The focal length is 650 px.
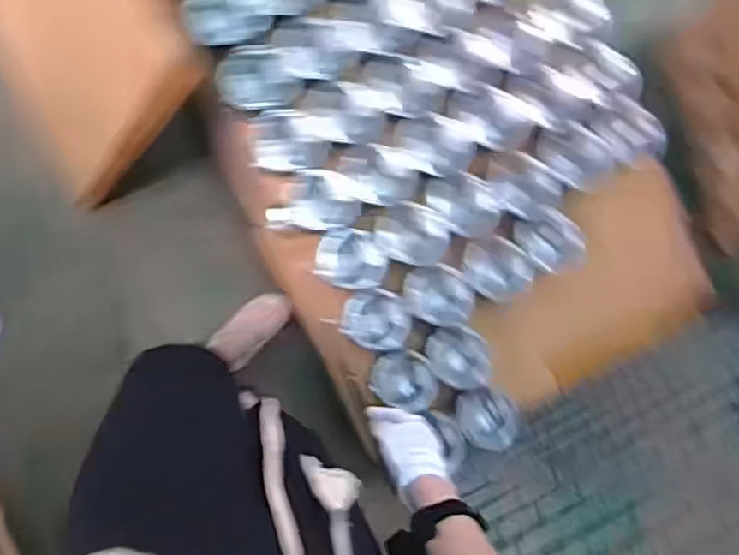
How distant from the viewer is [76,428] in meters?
1.42

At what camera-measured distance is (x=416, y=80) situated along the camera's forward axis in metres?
1.12

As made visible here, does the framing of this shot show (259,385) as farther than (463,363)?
Yes

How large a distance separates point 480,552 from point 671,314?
706 millimetres

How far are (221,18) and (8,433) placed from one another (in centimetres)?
106.6

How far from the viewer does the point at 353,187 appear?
1.10m

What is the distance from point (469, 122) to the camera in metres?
1.15

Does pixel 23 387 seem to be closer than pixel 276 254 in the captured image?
No

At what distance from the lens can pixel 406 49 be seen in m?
1.12

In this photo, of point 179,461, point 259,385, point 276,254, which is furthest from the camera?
point 259,385

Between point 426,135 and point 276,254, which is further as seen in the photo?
point 276,254

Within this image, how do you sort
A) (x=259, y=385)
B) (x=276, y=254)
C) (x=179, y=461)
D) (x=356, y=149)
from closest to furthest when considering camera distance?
(x=179, y=461) < (x=356, y=149) < (x=276, y=254) < (x=259, y=385)

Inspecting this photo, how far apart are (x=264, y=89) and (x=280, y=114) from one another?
0.05 meters

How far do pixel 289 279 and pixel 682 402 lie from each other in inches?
27.00

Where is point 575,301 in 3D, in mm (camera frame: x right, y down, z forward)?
(360, 45, 1217)

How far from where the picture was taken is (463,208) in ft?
3.74

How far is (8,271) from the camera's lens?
1.43 metres

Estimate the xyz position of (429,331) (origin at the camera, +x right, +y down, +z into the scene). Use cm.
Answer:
(9.6, 9.1, 112.0)

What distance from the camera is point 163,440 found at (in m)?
0.95

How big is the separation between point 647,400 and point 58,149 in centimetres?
125.6

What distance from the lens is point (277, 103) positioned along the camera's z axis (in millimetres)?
1079

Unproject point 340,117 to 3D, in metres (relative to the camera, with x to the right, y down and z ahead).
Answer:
(-0.052, -0.262, 1.084)

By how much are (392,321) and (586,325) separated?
1.175ft
